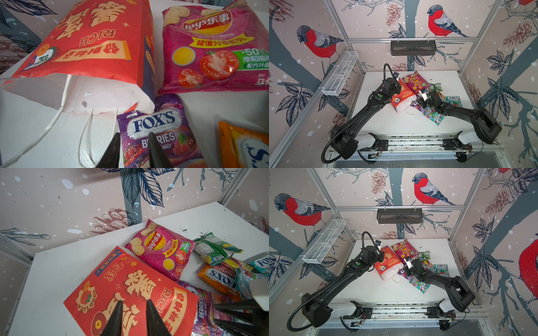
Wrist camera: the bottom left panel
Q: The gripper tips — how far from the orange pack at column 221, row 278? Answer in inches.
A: Around 15.3 in to the orange pack at column 221, row 278.
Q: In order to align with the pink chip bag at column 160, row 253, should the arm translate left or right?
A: Hmm, right.
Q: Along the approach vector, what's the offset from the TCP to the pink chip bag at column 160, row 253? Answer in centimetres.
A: It's 25.2 cm.
